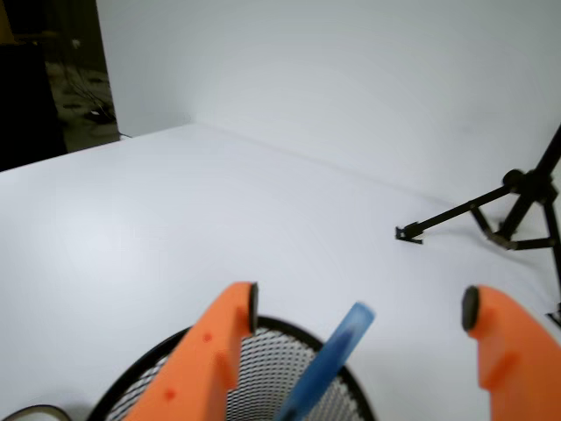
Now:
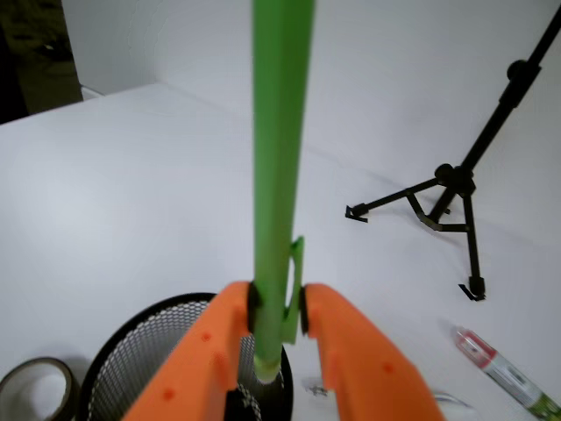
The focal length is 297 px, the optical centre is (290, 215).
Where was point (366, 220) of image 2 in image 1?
[421, 242]
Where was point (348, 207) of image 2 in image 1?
[398, 228]
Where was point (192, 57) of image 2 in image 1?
[223, 95]
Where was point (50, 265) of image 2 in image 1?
[65, 295]
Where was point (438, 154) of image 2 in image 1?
[496, 166]
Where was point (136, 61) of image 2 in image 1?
[170, 105]
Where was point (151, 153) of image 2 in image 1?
[181, 183]
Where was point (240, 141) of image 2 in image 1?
[272, 169]
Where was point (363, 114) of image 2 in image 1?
[403, 130]
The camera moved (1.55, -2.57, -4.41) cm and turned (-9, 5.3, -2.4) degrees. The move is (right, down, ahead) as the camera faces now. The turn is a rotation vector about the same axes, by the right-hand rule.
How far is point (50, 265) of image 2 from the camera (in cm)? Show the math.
In image 1: (65, 295)
Lens distortion: small
With the camera's turn undone = (65, 295) rotated by (9, -5.3, 2.4) degrees = (23, 240)
Disparity in x = 23 - 50 = -27 px
Pixels from centre = 23 - 290 = -267 px
Depth = (focal length * move right - pixels from centre * move ahead) / disparity = (297 * 1.55 - (-267) * (-4.41)) / (-27) = (460.35 - 1177.47) / (-27) = -717.12 / (-27) = 26.6 cm
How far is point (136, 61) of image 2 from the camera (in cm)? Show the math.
In image 1: (170, 105)
Lens distortion: small
With the camera's turn undone = (170, 105) rotated by (9, -5.3, 2.4) degrees = (132, 35)
Disparity in y = 35 - 61 = -26 px
Pixels from centre = 35 - 215 = -180 px
Depth = (focal length * move down - pixels from centre * move ahead) / disparity = (297 * (-2.57) - (-180) * (-4.41)) / (-26) = (-763.29 - 793.8) / (-26) = -1557.09 / (-26) = 59.9 cm
